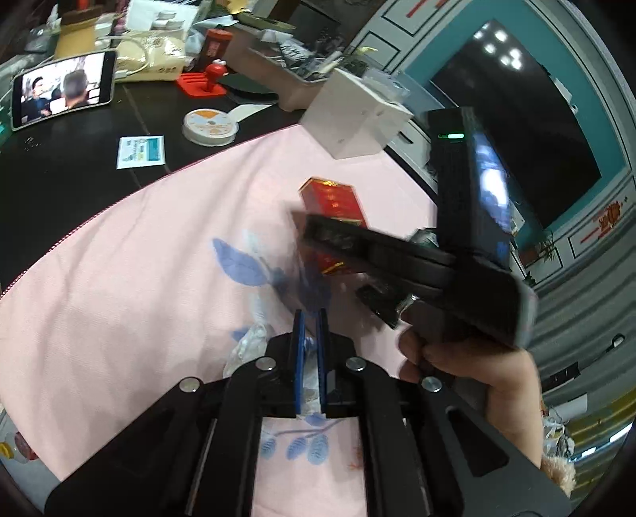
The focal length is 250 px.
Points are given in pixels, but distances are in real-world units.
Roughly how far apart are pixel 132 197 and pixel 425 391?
9.10 inches

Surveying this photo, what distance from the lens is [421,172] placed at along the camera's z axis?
65.28 inches

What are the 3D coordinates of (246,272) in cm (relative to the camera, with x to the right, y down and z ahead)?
(-4.9, 1.3, 19.1)

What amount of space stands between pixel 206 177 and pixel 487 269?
235 mm

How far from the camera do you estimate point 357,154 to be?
1.329 ft

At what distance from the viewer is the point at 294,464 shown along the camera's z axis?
128mm

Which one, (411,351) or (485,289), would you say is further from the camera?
(411,351)

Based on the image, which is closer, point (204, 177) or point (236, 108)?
point (204, 177)

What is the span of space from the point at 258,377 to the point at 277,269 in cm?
14.4

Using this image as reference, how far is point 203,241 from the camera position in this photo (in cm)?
18.3

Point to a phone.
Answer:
(64, 92)

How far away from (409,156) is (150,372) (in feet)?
6.334

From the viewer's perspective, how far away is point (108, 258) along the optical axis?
0.133 m

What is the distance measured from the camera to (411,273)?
9.1 cm

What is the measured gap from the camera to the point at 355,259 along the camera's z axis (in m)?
0.113

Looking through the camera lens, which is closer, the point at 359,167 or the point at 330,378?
the point at 330,378

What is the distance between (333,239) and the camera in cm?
12.8

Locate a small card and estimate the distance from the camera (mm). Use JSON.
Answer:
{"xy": [141, 151], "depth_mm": 189}

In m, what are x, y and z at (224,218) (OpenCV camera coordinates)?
(-0.073, -0.034, 0.205)

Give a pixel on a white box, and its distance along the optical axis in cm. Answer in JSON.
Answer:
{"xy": [358, 115], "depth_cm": 30.9}

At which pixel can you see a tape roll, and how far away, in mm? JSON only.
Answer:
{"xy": [211, 125], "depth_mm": 241}
